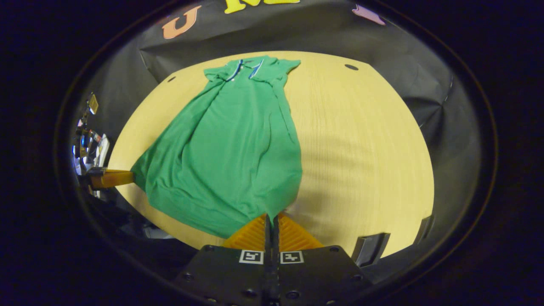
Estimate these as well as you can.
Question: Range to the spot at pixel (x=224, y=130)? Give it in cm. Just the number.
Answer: 22.8

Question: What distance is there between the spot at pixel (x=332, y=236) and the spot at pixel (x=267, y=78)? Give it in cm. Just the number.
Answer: 38.9

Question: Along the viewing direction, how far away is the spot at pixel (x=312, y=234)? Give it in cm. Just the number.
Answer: 14.4

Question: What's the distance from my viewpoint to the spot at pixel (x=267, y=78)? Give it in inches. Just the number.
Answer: 11.5

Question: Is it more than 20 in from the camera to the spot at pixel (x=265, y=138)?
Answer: no

